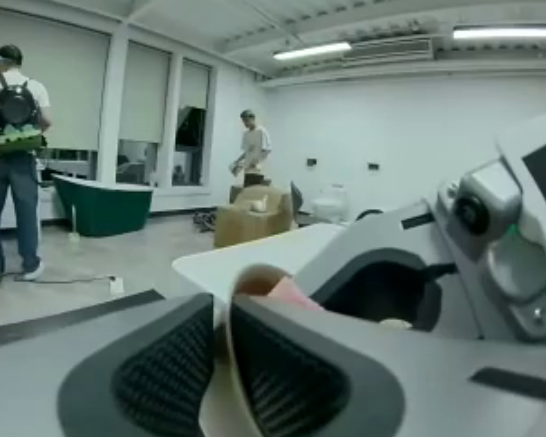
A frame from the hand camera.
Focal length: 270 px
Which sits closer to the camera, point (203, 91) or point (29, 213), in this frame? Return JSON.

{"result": "point (29, 213)"}

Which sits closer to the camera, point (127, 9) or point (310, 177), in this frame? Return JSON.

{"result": "point (127, 9)"}

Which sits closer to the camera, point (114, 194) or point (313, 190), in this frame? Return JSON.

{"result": "point (114, 194)"}

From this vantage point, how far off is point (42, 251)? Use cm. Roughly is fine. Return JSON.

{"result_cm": 200}

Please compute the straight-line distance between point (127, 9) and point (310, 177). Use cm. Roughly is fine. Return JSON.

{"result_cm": 404}

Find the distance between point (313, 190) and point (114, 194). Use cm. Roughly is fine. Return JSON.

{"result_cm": 348}

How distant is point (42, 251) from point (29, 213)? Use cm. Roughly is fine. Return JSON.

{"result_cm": 77}

